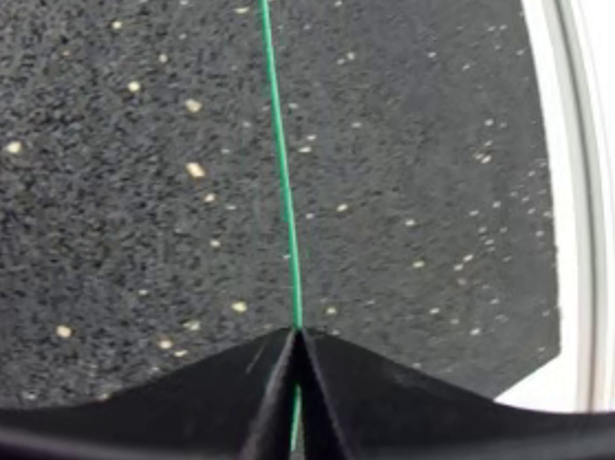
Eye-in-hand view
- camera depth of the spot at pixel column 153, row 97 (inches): 7.2
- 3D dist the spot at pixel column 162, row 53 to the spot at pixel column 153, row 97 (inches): 0.8
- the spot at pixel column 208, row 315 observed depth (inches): 7.7
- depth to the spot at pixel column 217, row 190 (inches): 7.9
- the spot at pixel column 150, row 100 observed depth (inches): 7.2
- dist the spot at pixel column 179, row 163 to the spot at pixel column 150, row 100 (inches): 1.1
